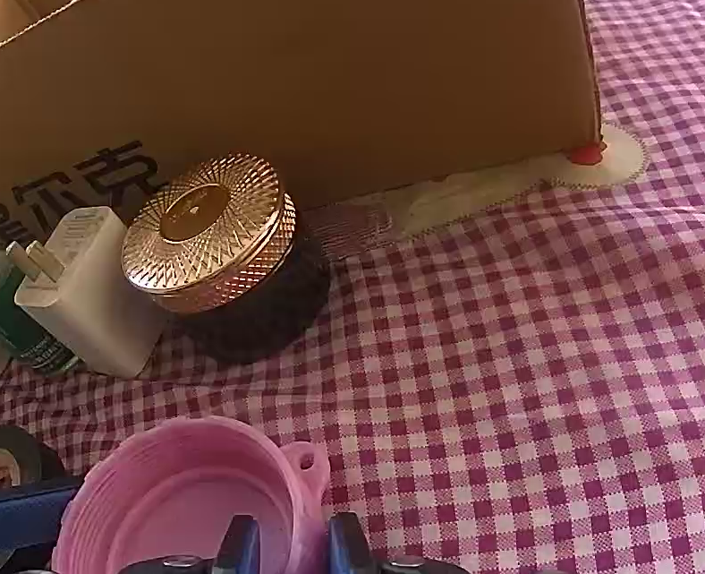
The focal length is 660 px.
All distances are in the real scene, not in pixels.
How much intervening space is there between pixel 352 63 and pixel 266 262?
0.212 ft

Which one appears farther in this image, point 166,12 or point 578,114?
point 578,114

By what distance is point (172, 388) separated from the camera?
0.671 ft

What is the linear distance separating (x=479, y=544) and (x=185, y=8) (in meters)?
0.160

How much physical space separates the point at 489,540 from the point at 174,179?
5.67 inches

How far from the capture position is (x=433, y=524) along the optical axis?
151 mm

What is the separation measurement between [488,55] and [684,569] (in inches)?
5.73

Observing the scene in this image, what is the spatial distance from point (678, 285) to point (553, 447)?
57 mm

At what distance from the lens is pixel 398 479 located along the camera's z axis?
16.1cm

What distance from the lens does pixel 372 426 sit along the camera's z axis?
173 millimetres

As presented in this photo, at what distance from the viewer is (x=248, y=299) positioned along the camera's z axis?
186 mm

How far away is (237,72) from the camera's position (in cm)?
19.3

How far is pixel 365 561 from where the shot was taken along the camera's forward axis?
10.0cm

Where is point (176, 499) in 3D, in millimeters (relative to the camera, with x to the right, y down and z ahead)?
(-42, 51, 151)

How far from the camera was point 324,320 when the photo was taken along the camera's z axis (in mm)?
206

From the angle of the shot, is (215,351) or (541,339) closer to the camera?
(541,339)

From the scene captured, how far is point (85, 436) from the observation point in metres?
0.209

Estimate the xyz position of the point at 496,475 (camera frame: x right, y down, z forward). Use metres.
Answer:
(0.035, 0.044, 0.154)

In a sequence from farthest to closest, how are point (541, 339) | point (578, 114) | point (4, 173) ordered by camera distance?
1. point (4, 173)
2. point (578, 114)
3. point (541, 339)

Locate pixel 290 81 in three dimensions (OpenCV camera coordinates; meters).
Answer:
(-0.018, -0.062, 0.196)

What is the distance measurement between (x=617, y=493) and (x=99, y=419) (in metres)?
0.165

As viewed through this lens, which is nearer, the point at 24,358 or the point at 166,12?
the point at 166,12

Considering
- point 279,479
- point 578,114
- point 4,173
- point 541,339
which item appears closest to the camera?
point 279,479
